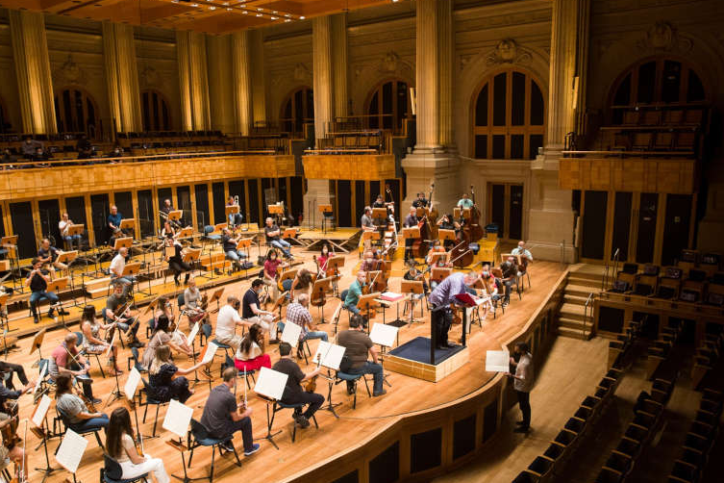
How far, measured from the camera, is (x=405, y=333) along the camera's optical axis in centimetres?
1089

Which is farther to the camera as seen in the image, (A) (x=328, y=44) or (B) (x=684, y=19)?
(A) (x=328, y=44)

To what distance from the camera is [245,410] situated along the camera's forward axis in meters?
6.76

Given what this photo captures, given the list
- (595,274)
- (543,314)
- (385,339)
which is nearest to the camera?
(385,339)

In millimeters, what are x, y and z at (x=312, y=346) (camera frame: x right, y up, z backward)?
(-882, -1893, -10558)

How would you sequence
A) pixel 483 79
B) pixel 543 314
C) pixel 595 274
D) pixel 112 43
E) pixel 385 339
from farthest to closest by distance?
pixel 112 43 → pixel 483 79 → pixel 595 274 → pixel 543 314 → pixel 385 339

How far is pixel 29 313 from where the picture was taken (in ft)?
41.2

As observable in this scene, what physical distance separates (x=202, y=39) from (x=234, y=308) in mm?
18347

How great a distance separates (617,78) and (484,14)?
4.64 metres

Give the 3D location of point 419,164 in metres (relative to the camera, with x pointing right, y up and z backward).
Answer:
(1.83, 2.46, -18.95)

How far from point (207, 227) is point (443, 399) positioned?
35.5 feet

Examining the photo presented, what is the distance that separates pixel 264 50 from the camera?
2446cm

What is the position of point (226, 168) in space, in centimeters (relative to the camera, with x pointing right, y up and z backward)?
(-489, 261, -2133)

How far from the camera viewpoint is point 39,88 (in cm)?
2013

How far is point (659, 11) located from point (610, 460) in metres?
12.4

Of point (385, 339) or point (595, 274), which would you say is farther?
point (595, 274)

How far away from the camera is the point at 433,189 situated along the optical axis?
61.5 ft

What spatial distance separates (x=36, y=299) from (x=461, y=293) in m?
8.46

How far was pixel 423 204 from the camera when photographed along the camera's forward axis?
16.7 m

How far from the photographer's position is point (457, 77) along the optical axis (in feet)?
63.2

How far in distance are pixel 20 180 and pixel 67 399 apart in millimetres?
11519

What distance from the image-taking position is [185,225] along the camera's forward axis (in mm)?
20264

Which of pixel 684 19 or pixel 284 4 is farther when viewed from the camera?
pixel 284 4
